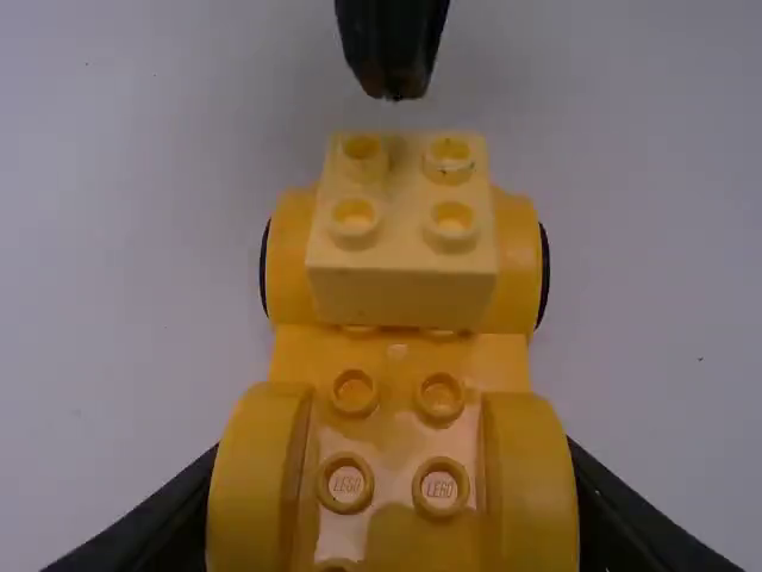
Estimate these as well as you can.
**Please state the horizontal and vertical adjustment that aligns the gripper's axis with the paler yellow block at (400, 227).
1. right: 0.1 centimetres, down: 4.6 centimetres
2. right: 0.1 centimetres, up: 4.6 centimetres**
2. right: 0.1 centimetres, up: 4.6 centimetres

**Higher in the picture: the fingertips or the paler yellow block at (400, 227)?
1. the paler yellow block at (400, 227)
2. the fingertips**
1. the paler yellow block at (400, 227)

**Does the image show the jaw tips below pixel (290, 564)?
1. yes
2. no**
2. no

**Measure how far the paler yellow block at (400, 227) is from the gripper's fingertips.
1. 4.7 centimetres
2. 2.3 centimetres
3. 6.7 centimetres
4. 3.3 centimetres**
1. 4.7 centimetres

